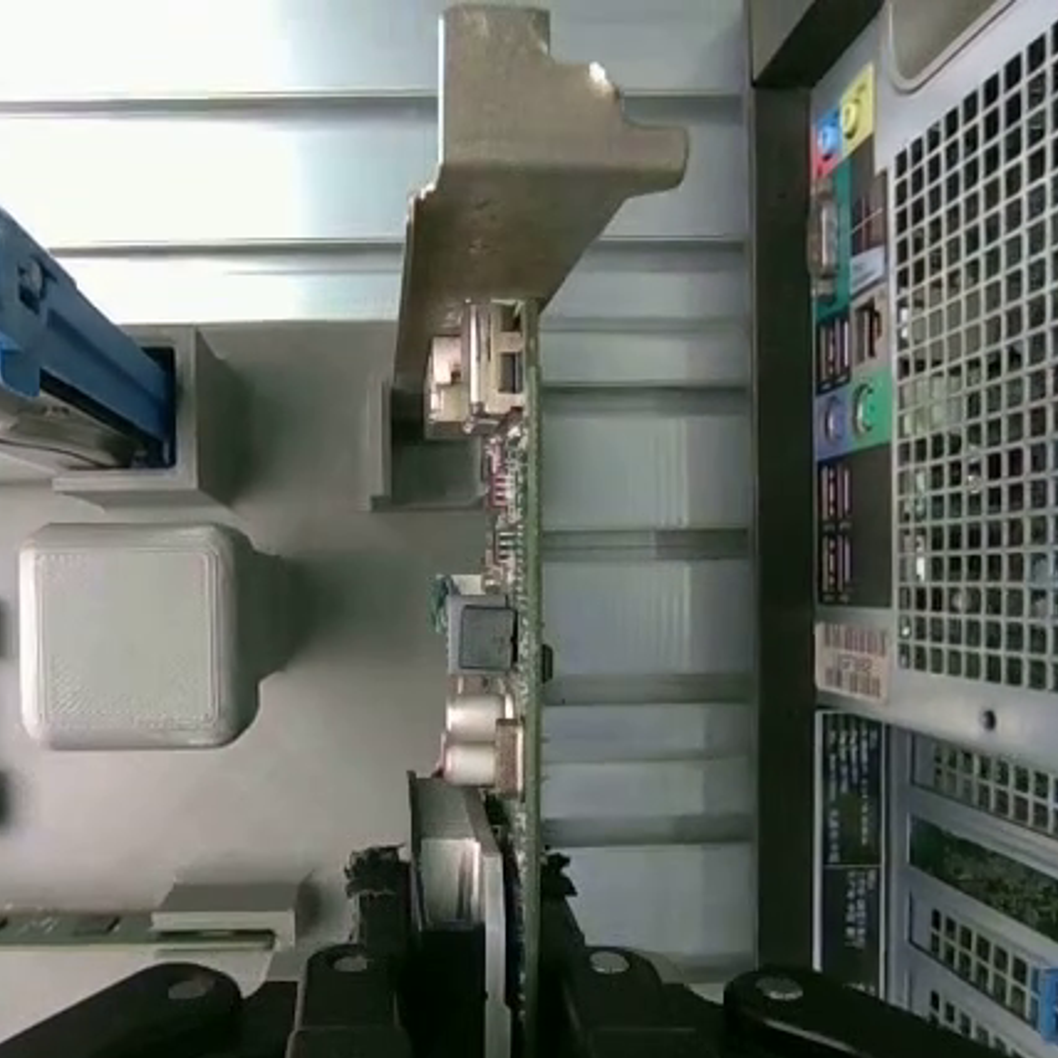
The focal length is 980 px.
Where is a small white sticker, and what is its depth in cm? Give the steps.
Position in the image: (848, 655)
Endpoints: (852, 625), (852, 697)
Apparent size = 697 - 625 = 72 px
True size ≈ 1.7 cm
Distance from the camera = focal length * true size / apparent size = 980 * 1.7 / 72 = 23.1 cm
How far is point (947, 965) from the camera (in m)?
0.227
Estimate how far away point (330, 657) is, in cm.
26.3
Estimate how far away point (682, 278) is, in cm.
26.4
